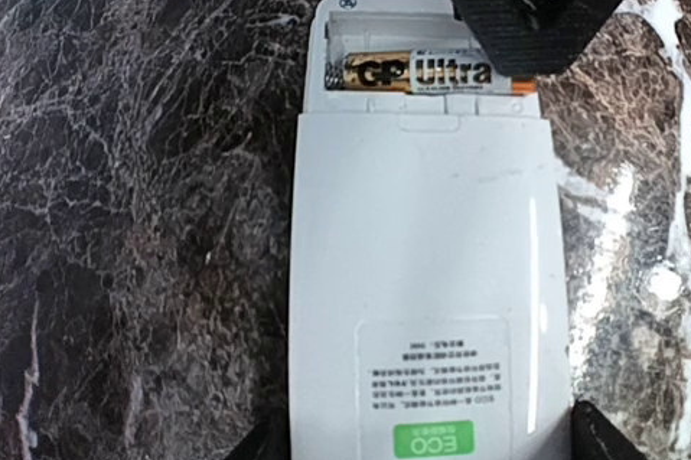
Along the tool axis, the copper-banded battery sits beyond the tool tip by 4 cm.
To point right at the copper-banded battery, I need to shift 0 cm left and 6 cm up.
